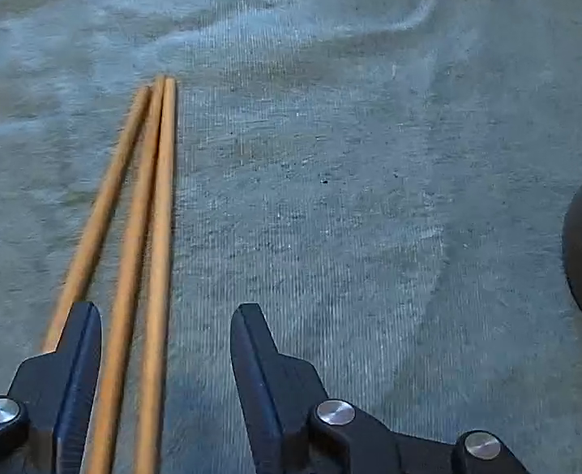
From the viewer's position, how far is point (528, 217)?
199mm

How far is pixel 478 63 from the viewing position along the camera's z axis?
223mm

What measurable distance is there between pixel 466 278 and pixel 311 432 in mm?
131

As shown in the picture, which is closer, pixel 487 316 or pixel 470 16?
pixel 487 316

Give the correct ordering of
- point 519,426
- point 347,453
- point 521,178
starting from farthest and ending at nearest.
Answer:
1. point 521,178
2. point 519,426
3. point 347,453

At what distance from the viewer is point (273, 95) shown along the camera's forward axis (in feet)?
0.71

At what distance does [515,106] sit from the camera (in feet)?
0.71

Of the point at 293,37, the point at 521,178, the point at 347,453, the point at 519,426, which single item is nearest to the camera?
the point at 347,453

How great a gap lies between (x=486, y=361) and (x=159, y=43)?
206mm

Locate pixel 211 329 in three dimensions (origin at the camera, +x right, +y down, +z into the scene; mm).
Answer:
(-29, 35, 183)

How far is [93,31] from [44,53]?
2.9 centimetres

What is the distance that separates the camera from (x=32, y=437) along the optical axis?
70 millimetres

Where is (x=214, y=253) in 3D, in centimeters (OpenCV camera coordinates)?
(-3.0, 0.7, 19.3)

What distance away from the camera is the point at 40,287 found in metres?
0.19

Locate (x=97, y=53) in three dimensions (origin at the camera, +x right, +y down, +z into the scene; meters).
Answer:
(-0.095, -0.093, 0.225)

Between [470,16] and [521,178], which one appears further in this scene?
[470,16]

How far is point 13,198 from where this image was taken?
0.20 meters

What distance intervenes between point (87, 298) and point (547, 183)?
0.669 feet

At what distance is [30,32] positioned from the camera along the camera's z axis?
231 millimetres

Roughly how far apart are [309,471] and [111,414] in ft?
0.40

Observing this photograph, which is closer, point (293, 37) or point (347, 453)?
point (347, 453)

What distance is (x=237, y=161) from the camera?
0.673 feet

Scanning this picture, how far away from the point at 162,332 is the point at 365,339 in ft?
0.25
